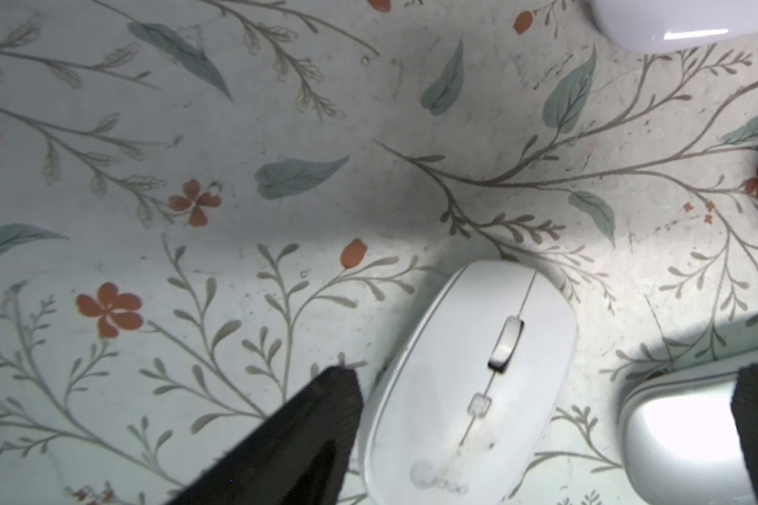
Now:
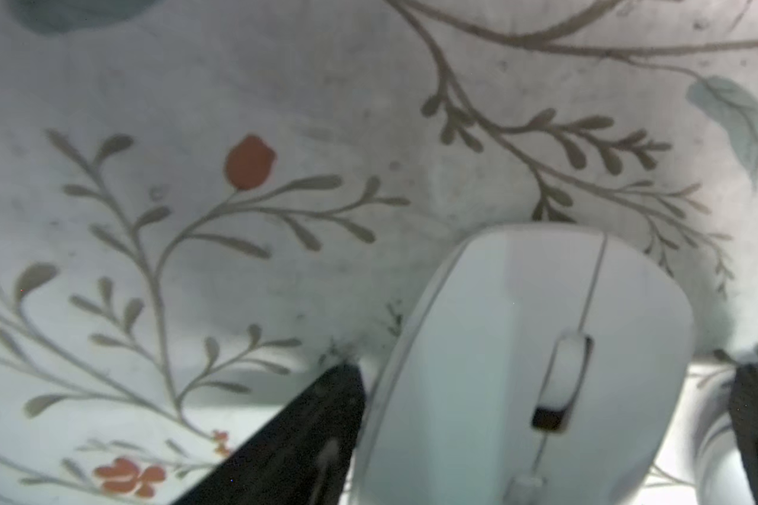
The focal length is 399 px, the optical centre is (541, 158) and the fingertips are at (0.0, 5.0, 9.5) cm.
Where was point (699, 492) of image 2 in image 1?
[623, 458]
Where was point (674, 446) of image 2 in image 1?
[606, 432]
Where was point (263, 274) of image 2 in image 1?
[351, 318]
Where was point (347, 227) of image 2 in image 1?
[400, 285]
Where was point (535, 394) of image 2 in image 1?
[490, 350]
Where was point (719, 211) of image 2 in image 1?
[598, 260]
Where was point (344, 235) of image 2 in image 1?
[397, 290]
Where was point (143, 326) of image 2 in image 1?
[278, 358]
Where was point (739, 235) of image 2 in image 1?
[612, 273]
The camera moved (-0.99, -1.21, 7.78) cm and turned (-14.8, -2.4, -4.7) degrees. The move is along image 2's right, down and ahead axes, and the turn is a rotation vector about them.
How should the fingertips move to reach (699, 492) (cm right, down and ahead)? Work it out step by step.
Same point in image 1: (623, 458)
Lens distortion: small
Without the rotation = (623, 458) rotated by (14.8, 2.4, 4.7) degrees = (610, 327)
Disparity in y = 327 − 492 = -165 px
Pixels from centre = 327 − 158 = 169 px
Depth = (focal length × move down − pixels from centre × move ahead) / disparity = (399 × (-1.21) − 169 × 7.78) / (-165) = (-482.79 − 1314.82) / (-165) = -1797.61 / (-165) = 10.9 cm
Right of the camera ≈ 4.3 cm
Down from the camera ≈ 8.6 cm
From the fingertips = (right, down, depth) − fingertips = (4.3, 8.6, 10.9) − (0.0, 5.0, 9.5) = (4.3, 3.6, 1.4) cm
If I closed now, would that point be between the fingertips? no
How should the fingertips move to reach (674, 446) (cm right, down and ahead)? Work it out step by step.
Same point in image 1: (606, 432)
Lens distortion: small
Without the rotation = (606, 432) rotated by (14.8, 2.4, 4.7) degrees = (598, 306)
Disparity in y = 306 − 446 = -140 px
Pixels from centre = 306 − 158 = 148 px
Depth = (focal length × move down − pixels from centre × move ahead) / disparity = (399 × (-1.21) − 148 × 7.78) / (-140) = (-482.79 − 1151.44) / (-140) = -1634.23 / (-140) = 11.7 cm
Right of the camera ≈ 3.9 cm
Down from the camera ≈ 7.9 cm
From the fingertips = (right, down, depth) − fingertips = (3.9, 7.9, 11.7) − (0.0, 5.0, 9.5) = (3.9, 2.9, 2.2) cm
If I closed now, would that point be between the fingertips? no
